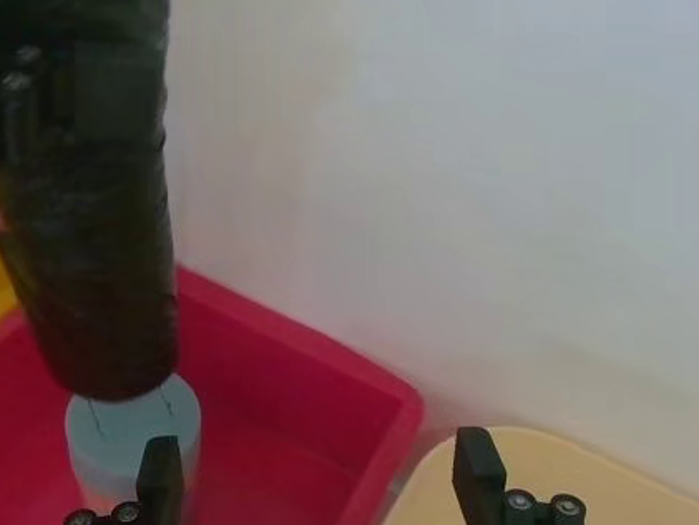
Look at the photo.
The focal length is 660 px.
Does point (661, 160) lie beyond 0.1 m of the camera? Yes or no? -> Yes.
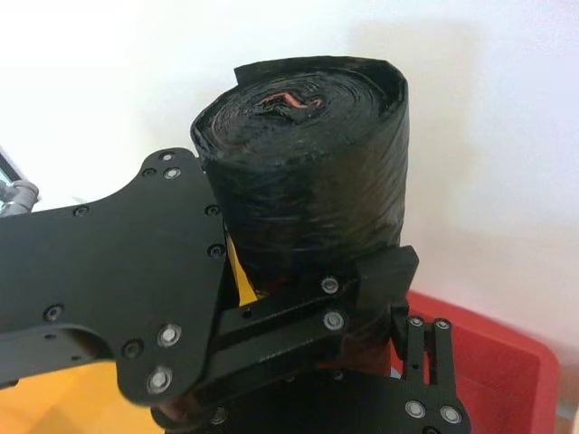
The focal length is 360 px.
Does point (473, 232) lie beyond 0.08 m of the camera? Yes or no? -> Yes.
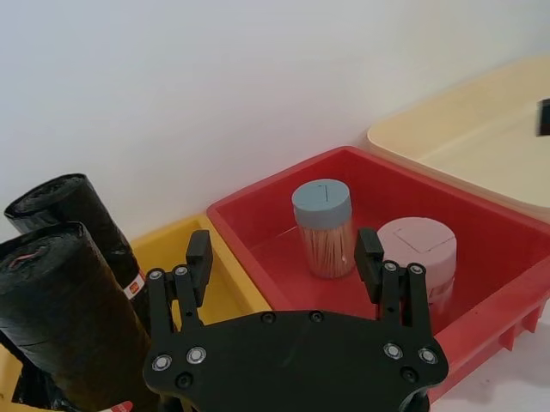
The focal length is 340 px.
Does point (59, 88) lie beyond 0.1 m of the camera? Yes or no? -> Yes.
